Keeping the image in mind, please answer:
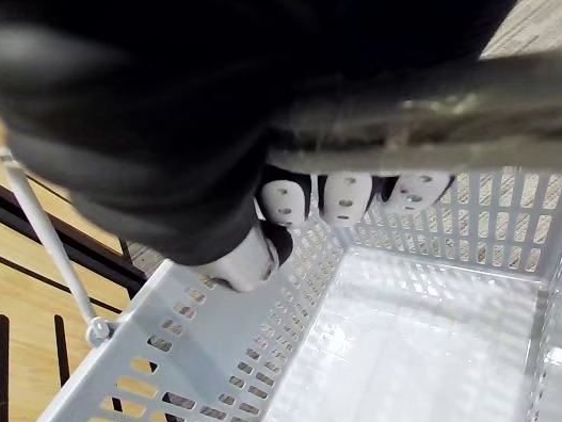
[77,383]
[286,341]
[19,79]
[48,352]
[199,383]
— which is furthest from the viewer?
[48,352]

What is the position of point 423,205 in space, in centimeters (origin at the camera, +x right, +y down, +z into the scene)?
(4.5, -0.2, 10.0)

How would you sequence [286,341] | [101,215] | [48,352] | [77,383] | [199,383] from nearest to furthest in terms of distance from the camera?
[101,215] < [77,383] < [199,383] < [286,341] < [48,352]

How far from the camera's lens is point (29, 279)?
2.007 feet

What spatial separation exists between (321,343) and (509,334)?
16.6 cm

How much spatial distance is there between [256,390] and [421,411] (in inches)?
5.60

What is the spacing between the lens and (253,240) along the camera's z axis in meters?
0.090

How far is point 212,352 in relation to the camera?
0.236 m

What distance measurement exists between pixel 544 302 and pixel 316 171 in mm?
304

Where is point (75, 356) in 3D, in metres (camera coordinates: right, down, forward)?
(-0.368, 0.261, 0.561)

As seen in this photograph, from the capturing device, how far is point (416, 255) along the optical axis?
32.5cm

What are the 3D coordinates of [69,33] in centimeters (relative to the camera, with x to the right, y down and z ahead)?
(-2.6, -2.2, 4.2)

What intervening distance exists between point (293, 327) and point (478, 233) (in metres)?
0.187

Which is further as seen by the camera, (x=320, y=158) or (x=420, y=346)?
(x=420, y=346)

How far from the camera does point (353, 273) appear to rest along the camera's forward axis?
351mm

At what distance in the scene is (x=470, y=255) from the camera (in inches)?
11.32

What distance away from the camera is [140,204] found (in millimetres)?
62

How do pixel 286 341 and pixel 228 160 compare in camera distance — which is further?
pixel 286 341

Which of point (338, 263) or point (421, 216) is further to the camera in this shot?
point (338, 263)

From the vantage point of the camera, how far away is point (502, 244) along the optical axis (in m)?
0.263

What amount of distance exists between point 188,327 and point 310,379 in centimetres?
15.2

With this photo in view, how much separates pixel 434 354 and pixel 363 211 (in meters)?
0.244

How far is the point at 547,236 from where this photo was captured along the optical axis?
9.31 inches
